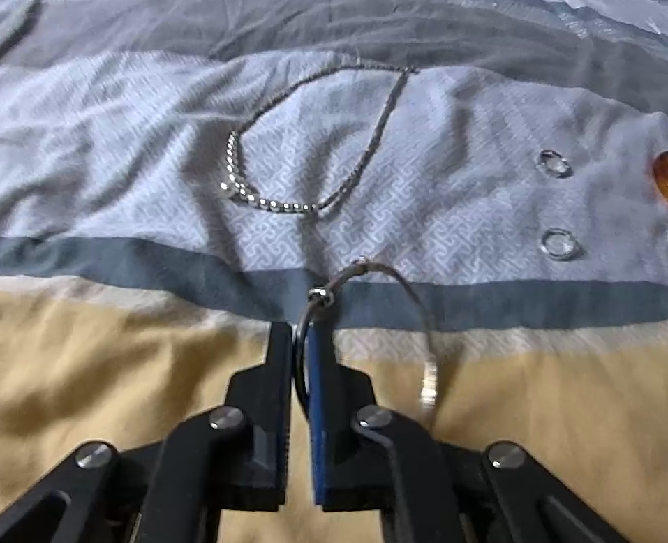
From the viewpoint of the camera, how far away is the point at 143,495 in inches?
2.41

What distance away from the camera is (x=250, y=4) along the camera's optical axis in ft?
1.088

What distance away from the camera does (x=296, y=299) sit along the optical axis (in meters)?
0.174

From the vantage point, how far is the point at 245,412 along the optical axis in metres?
0.080

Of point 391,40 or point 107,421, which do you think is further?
point 391,40

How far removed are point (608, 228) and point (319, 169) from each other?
0.549 feet

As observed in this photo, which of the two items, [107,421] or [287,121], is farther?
[287,121]

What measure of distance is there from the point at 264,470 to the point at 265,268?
11.9cm

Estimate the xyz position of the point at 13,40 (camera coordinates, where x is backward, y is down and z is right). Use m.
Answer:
(-0.294, -0.225, -0.322)

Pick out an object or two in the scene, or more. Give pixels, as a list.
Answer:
- silver necklace (307, 143)
- plain hoop earring (398, 303)

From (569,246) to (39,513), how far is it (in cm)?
22.9

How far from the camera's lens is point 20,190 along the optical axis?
0.188 metres

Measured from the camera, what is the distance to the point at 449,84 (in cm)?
26.8

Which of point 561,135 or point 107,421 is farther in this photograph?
point 561,135

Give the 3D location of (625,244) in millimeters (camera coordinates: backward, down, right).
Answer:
(-202, -10, 165)

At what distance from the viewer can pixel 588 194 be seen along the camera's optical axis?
220mm

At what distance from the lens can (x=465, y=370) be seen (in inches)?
6.36

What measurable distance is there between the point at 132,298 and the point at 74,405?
5.1 centimetres
